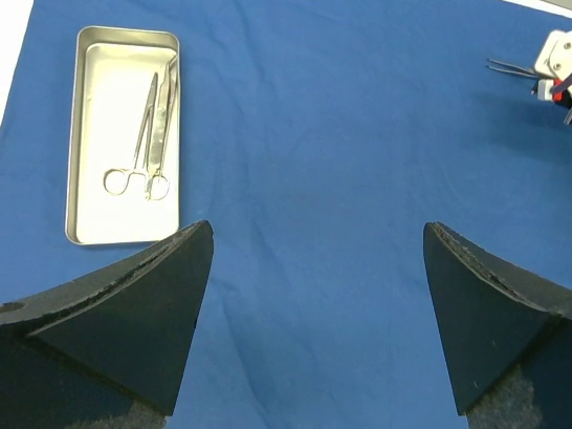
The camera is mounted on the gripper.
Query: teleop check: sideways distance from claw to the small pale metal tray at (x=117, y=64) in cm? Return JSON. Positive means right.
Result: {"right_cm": -21.1}
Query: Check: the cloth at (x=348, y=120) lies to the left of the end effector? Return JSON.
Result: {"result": false}
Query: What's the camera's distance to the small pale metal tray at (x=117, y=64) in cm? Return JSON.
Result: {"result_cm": 40.3}
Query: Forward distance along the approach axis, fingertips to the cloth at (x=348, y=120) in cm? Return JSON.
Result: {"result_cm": 26.5}
